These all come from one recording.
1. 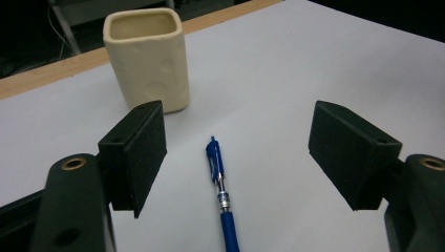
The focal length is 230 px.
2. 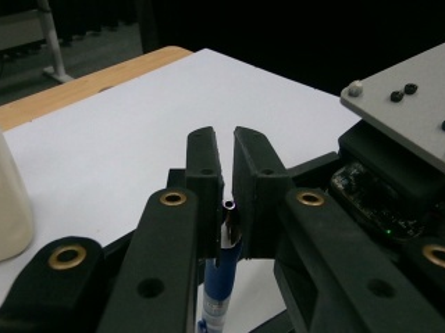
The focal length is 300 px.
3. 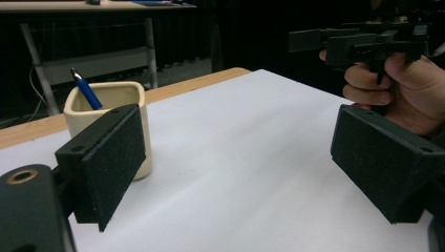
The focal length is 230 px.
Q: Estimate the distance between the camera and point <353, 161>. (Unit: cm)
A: The depth is 8.9 cm.
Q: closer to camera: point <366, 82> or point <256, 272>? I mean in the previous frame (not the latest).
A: Going with point <366, 82>.
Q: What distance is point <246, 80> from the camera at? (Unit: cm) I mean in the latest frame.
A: Point <246, 80> sits about 64.6 cm away.
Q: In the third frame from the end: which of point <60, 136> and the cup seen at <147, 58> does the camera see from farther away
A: It's point <60, 136>.
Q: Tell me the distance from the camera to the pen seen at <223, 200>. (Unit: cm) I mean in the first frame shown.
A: Approximately 21.8 cm.
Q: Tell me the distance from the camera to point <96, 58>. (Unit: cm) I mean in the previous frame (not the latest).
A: The depth is 199.9 cm.
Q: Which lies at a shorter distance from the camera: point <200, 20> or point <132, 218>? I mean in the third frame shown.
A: Point <132, 218> sits closer.
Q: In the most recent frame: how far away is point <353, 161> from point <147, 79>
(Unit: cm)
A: roughly 228.9 cm
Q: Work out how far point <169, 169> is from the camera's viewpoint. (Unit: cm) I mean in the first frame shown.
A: Maybe 25.2 cm.
